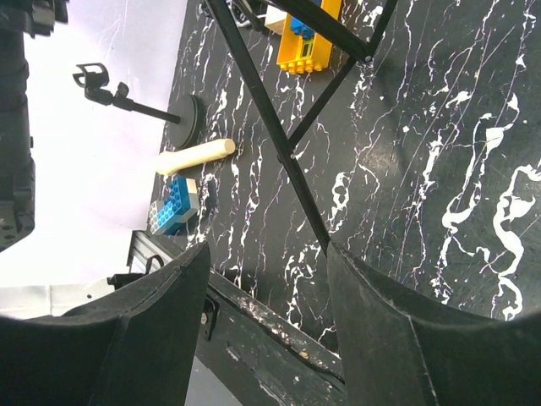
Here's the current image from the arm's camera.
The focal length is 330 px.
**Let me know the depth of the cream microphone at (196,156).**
About 594 millimeters

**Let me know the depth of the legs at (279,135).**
About 280 millimeters

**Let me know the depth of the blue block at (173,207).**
About 615 millimeters

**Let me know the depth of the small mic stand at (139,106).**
About 615 millimeters

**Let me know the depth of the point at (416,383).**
About 62 millimeters

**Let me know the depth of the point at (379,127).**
About 358 millimeters

